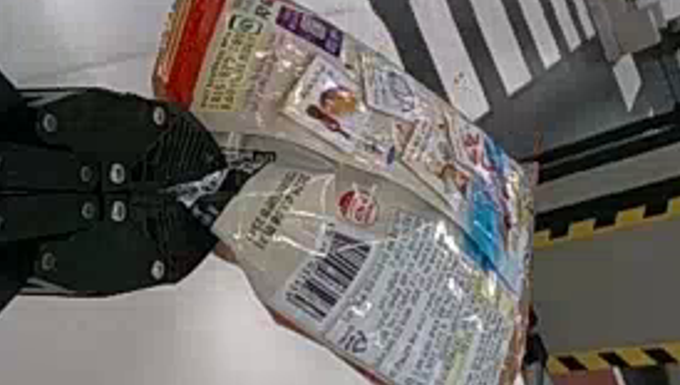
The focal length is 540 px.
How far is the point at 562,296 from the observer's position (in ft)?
7.288

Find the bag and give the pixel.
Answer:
(405,304)

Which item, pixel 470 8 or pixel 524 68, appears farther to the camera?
pixel 524 68

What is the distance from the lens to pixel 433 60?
2338 mm

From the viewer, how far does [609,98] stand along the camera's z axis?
206.08 inches

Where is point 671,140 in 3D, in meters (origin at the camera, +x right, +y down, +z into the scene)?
(1.181, -0.186, 1.808)

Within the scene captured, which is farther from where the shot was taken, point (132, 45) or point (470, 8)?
point (470, 8)

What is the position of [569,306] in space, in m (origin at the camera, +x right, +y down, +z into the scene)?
(0.980, 0.488, 2.216)

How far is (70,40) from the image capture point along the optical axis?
0.304 metres

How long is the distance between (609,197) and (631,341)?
1.166 metres

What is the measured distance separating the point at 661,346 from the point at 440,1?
1.822 meters

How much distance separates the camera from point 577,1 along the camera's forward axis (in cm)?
520.0

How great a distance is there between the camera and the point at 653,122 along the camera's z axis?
2168mm

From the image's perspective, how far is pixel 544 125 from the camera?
11.013ft

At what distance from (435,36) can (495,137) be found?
60.3cm

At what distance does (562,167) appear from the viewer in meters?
2.065

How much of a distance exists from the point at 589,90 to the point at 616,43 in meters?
1.599
